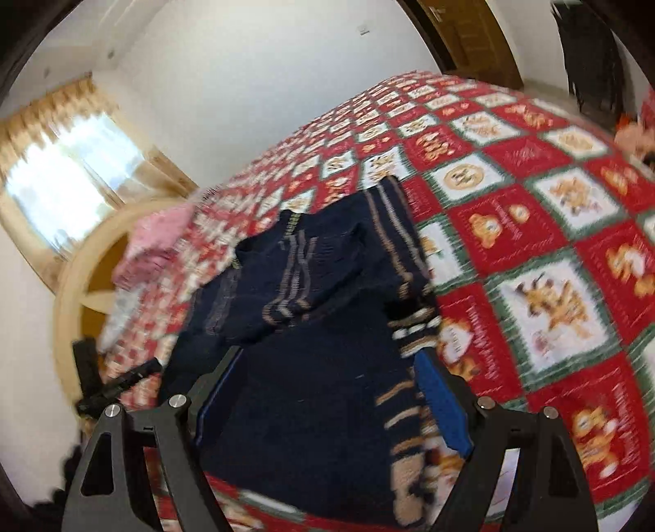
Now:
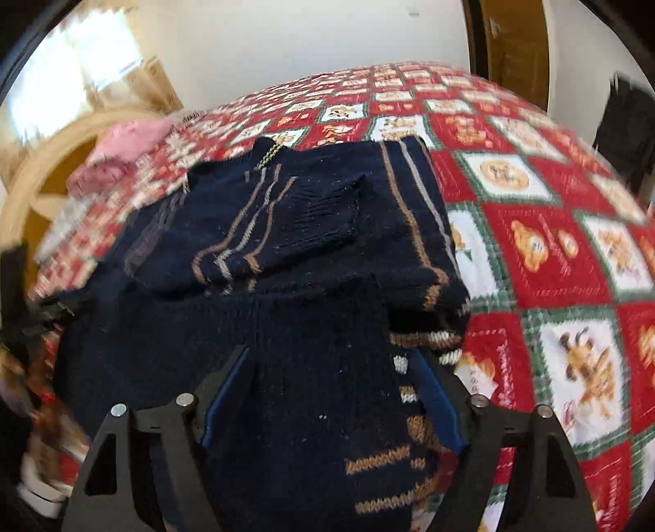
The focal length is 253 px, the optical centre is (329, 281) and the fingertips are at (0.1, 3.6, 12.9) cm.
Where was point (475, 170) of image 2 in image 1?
[441, 183]
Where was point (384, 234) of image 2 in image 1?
[376, 261]
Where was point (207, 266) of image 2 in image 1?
[274, 313]
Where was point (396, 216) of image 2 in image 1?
[381, 247]
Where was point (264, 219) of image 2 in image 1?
[303, 273]
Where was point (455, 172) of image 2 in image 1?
[426, 191]
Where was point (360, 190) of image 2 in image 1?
[360, 235]
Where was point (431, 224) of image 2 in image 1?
[403, 245]
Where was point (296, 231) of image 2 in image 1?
[326, 275]
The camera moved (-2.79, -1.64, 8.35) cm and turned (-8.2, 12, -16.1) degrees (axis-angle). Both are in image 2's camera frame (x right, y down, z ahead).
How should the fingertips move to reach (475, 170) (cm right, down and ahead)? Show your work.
Same point in image 1: (441, 183)
Lens distortion: too large to triangulate
Depth ~ 19.7 cm
Right of the camera ~ 14.1 cm
Down from the camera ~ -10.8 cm
From the fingertips = (right, down, depth) - fingertips = (14.1, -10.8, 19.7) - (0.1, 3.6, 12.9) = (14.0, -14.4, 6.8) cm
Is that point where the fingertips would close? no
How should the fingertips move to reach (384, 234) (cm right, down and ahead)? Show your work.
Same point in image 1: (376, 261)
Lens distortion: small
With the camera's turn undone = (376, 261) rotated by (8.2, -12, 16.1) degrees = (332, 232)
Parallax in x = 332 - 384 = -52 px
Pixels from centre = 332 - 329 = 3 px
Depth = (focal length * move right - pixels from centre * move ahead) / parallax = (253 * (-2.79) - 3 * 8.35) / (-52) = (-705.87 - 25.05) / (-52) = -730.92 / (-52) = 14.1 cm
Right of the camera = (x - centre x) * depth / focal length = (384 - 329) * 14.1 / 253 = 3.1 cm
Down from the camera = (y - centre y) * depth / focal length = (234 - 281) * 14.1 / 253 = -2.6 cm
From the fingertips = (right, down, depth) - fingertips = (3.1, -2.6, 14.1) - (0.1, 3.6, 12.9) = (3.0, -6.2, 1.2) cm
Is that point where the fingertips would close? no
